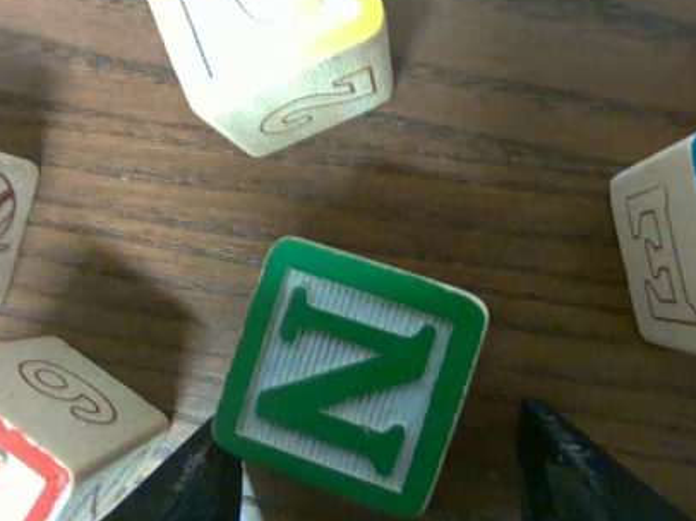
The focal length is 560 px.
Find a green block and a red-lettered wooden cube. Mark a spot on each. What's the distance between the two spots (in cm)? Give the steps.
Green block: pixel (364, 333), depth: about 7.4 cm
Red-lettered wooden cube: pixel (2, 446), depth: about 7.5 cm
Gap across the image: about 5.2 cm
Depth gap = 7.5 - 7.4 = 0.1 cm
Total distance = sqrt(gap across the image^2 + depth gap^2) = sqrt(5.2^2 + 0.1^2) = 5.2 cm
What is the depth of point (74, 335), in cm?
10.7
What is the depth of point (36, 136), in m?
0.11
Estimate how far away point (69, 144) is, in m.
0.11
